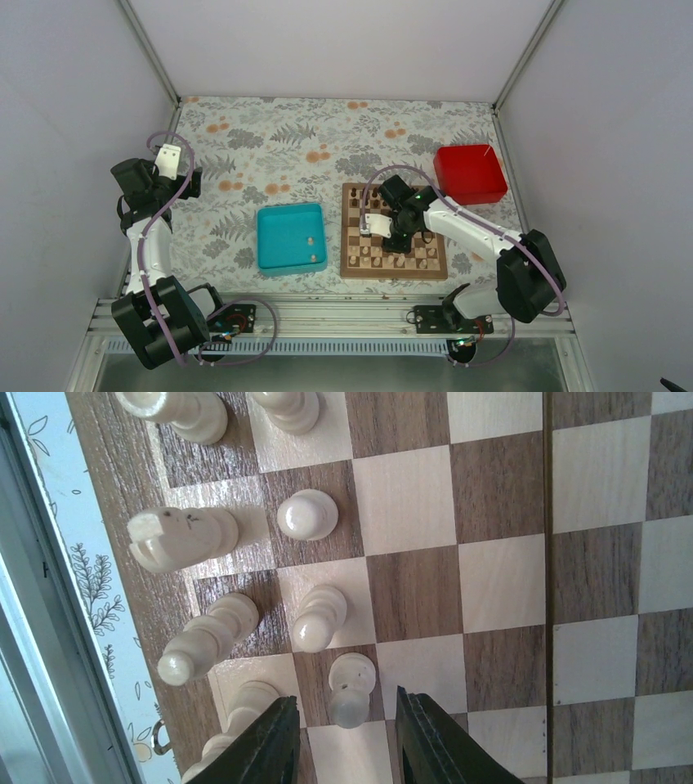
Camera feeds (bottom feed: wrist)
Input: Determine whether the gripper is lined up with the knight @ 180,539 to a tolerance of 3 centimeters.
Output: no
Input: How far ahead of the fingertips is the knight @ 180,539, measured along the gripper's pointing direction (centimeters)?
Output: 1.0 centimeters
